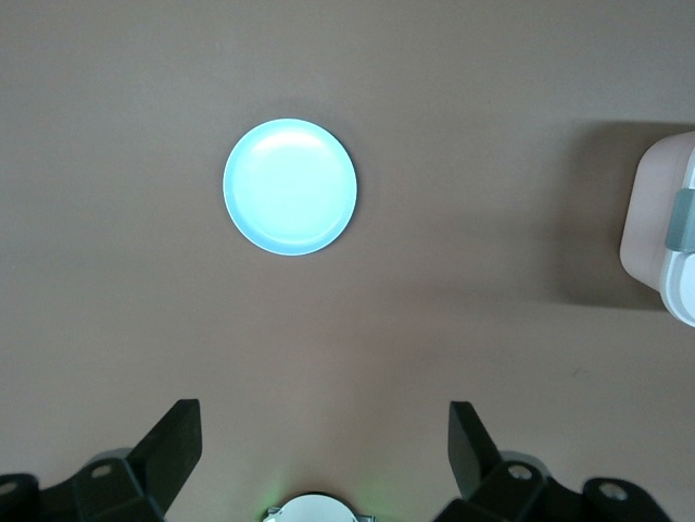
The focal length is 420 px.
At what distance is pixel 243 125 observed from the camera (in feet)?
1.89

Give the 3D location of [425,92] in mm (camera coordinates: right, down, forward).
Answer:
(98, -228, 554)

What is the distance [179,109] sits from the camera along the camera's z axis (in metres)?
0.58

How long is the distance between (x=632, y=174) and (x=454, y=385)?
0.39 metres

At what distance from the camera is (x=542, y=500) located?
0.10m

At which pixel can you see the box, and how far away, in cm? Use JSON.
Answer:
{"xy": [665, 235], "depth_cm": 46.9}

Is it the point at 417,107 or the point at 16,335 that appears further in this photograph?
the point at 16,335

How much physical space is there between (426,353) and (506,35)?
17.73 inches

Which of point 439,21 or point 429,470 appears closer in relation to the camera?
point 439,21

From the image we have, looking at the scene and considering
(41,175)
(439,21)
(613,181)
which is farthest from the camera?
(41,175)

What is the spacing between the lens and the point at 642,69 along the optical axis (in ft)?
1.74

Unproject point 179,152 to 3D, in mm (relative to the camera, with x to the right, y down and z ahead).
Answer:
(-241, -159, 591)

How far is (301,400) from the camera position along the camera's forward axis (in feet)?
2.22

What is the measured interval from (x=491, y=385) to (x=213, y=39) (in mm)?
636

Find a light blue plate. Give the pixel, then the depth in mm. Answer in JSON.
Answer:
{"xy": [290, 187], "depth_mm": 587}

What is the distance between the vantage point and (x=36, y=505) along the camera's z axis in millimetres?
98

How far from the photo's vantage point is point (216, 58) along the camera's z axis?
0.56m

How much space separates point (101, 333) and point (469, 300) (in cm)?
57.8

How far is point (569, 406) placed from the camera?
653 mm
